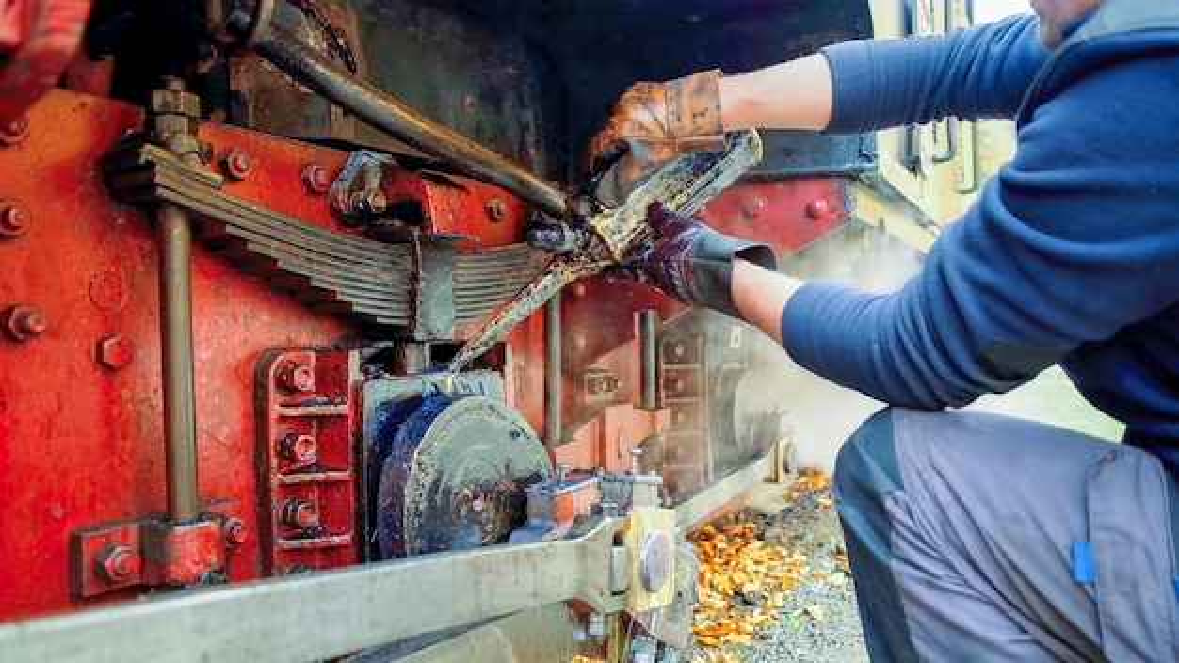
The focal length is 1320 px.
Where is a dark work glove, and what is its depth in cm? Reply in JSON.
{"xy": [692, 260], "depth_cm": 193.0}
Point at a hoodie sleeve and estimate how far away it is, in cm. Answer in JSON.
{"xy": [935, 76], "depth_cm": 190.2}
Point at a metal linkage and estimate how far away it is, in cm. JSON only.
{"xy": [616, 230], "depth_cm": 215.7}
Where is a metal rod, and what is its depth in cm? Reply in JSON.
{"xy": [402, 119], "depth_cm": 190.2}
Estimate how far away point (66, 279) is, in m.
1.664
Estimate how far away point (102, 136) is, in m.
1.698
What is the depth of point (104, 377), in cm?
169.9
